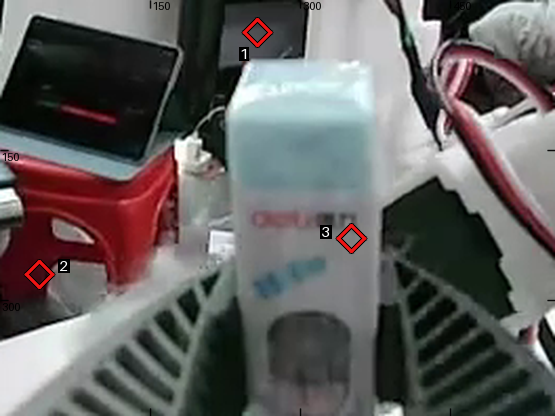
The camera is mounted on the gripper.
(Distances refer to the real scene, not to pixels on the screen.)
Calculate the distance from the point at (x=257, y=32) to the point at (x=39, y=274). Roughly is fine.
1.0 m

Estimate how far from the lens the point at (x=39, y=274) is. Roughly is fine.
1.4 m

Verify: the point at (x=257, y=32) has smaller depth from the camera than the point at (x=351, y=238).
no

